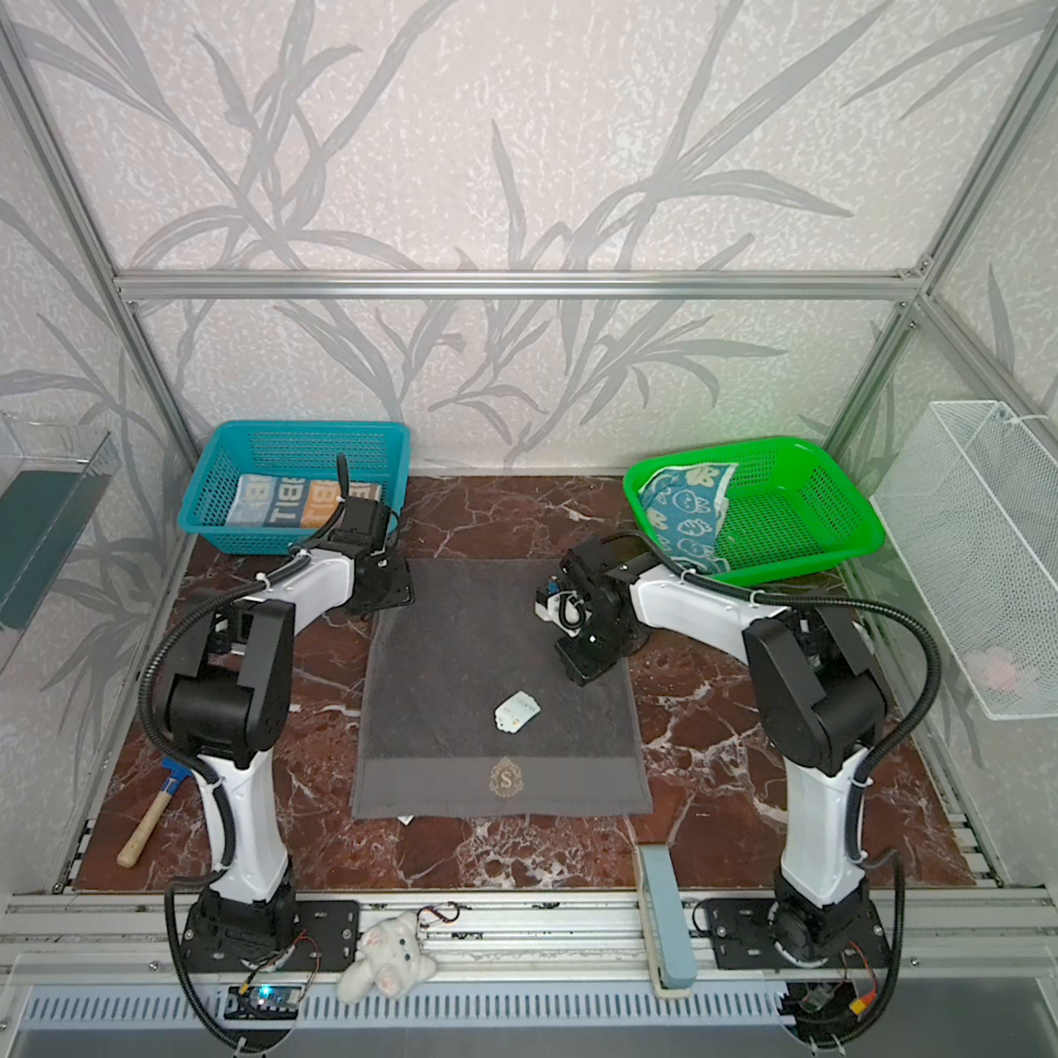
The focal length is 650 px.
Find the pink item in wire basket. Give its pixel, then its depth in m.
(995, 668), 0.738 m
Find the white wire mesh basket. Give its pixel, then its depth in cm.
(1045, 615), 63.7 cm
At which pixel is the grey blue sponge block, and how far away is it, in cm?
(674, 945), 69.8 cm
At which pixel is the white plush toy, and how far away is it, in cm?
(392, 955), 70.7 cm
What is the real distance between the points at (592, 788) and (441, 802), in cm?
20.0
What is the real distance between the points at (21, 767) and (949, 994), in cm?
111.7
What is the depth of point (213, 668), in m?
0.56
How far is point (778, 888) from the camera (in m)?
0.68
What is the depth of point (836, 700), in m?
0.54
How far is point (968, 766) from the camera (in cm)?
91.5
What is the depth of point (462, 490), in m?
1.22
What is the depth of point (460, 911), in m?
0.77
